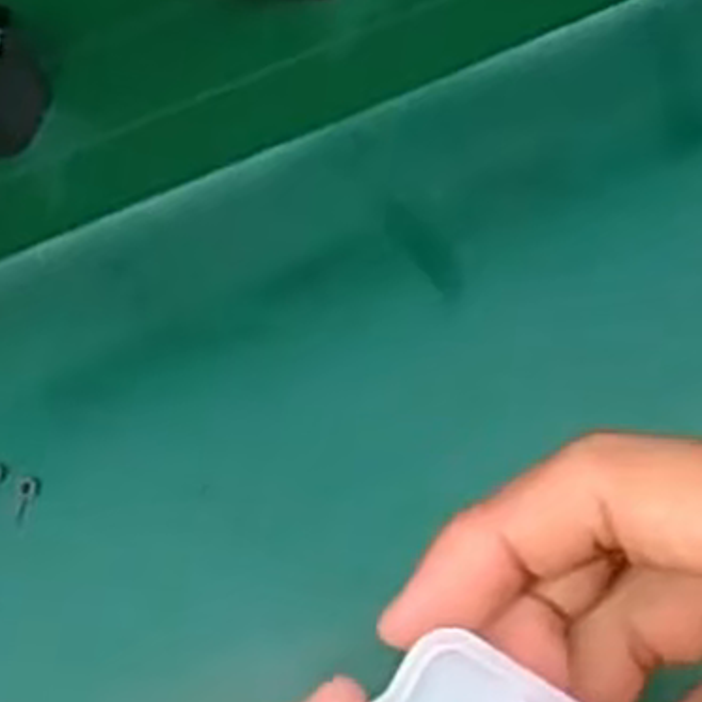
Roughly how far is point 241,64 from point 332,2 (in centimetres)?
3.8

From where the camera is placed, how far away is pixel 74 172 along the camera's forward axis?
48.1cm

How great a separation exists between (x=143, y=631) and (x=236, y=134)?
0.16 meters

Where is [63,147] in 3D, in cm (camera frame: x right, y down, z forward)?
(-9.5, -6.8, 48.5)

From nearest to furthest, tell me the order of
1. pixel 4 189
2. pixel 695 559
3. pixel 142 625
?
pixel 695 559 < pixel 142 625 < pixel 4 189

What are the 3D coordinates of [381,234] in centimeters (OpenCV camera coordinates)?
(0.9, -3.7, 45.0)

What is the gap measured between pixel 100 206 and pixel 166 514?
0.346ft

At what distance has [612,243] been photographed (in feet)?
1.45

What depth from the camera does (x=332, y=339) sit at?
444 millimetres

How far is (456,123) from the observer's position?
18.11 inches

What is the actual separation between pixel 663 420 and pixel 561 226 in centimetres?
6.9

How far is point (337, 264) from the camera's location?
450 mm

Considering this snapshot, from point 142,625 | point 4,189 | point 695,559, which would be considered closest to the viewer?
point 695,559

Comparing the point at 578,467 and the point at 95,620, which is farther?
the point at 95,620

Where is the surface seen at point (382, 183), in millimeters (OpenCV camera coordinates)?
(10, -53, 456)

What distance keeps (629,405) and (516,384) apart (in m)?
0.04

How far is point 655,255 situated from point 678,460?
0.764ft

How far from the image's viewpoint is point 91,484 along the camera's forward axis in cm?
44.2

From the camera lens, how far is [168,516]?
1.437 ft

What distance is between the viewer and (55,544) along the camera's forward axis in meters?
0.44

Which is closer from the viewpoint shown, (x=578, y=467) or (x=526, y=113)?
(x=578, y=467)

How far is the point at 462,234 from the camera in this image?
17.55 inches
